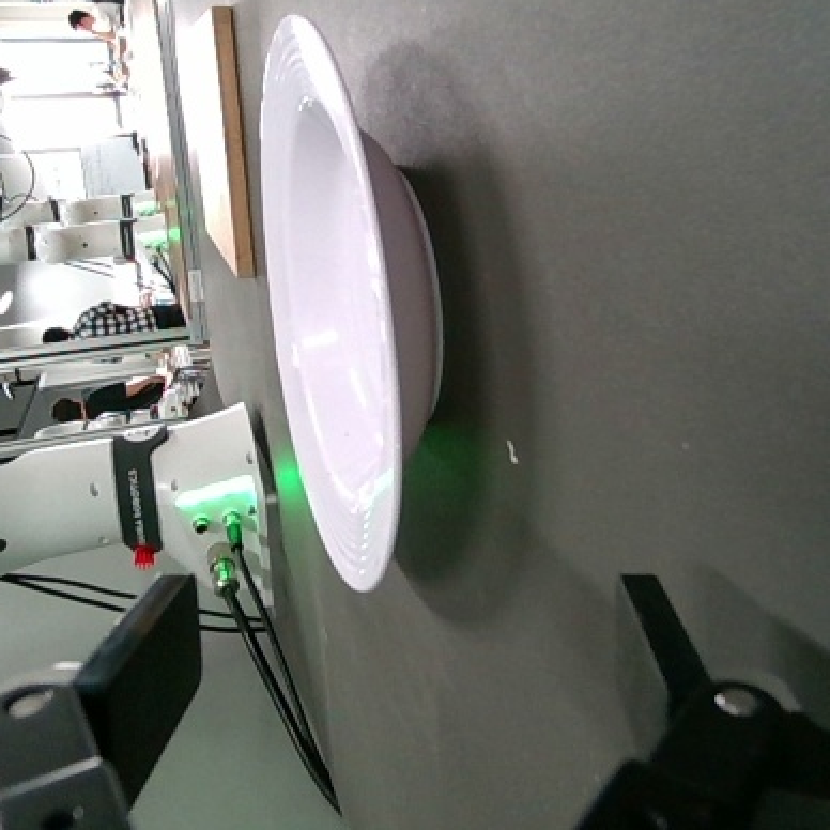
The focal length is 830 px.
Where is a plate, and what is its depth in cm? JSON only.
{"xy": [347, 247], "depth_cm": 36.4}
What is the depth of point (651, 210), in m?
0.17
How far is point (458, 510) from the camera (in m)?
0.30
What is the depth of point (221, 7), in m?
0.70
